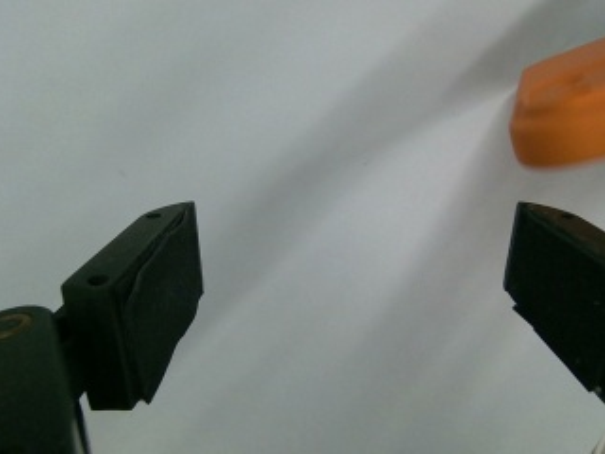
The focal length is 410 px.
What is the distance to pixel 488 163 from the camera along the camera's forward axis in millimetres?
214

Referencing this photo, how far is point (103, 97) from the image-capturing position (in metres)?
0.184

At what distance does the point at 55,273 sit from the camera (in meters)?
0.176

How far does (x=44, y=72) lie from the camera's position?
180 mm

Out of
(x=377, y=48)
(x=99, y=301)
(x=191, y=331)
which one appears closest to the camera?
(x=99, y=301)

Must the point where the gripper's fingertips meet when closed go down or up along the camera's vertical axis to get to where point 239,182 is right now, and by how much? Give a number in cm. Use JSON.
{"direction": "up", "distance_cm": 2.2}

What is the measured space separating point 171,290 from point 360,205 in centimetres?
12.8

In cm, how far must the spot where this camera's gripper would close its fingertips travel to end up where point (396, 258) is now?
9.7

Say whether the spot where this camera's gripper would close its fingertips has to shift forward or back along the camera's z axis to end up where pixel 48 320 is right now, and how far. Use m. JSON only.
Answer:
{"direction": "back", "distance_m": 0.042}

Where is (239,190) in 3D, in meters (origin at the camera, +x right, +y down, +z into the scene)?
(-0.029, -0.017, 0.191)

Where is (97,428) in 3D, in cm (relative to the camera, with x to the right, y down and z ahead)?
(-8.5, 8.4, 17.5)

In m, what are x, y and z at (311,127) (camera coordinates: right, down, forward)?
(0.004, -0.048, 0.199)

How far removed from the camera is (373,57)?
0.206 metres

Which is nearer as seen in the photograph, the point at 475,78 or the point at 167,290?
the point at 167,290

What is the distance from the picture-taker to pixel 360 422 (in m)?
0.194

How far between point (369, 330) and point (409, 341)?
0.85 inches

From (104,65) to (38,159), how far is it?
49 millimetres

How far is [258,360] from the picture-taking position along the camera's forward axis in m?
0.188

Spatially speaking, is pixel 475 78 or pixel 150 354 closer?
pixel 150 354

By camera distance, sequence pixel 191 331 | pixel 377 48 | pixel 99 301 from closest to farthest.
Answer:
pixel 99 301
pixel 191 331
pixel 377 48

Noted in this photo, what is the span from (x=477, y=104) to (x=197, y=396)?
0.201 metres

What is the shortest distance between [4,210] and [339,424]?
17.2 centimetres

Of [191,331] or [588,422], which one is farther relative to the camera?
[588,422]

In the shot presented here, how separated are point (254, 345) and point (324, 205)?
72mm

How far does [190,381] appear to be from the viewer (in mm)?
182

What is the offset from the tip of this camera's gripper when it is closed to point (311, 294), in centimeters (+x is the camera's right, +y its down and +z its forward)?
(-1.3, 3.0, 8.3)

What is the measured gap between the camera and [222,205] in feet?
0.621
